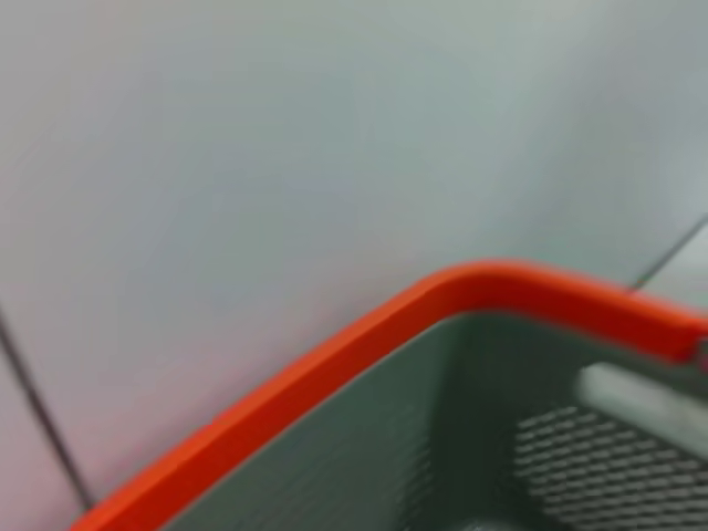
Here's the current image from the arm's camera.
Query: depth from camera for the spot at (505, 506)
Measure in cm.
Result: About 42.0 cm.
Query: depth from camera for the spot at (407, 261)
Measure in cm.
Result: About 37.4 cm.
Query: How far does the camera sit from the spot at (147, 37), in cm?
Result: About 23.2 cm.
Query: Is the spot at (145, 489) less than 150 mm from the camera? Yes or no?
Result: No.
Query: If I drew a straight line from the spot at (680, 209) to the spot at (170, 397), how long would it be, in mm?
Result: About 510 mm.
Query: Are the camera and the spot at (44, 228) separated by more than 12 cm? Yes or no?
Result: Yes.
